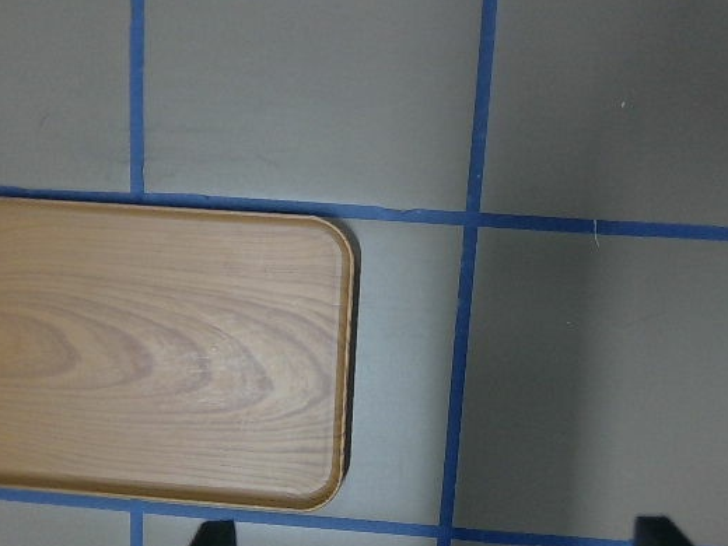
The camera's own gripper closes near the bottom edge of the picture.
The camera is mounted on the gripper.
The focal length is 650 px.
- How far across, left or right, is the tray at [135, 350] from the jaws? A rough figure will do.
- Left 198mm.
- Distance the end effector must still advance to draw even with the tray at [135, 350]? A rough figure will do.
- About 330mm.
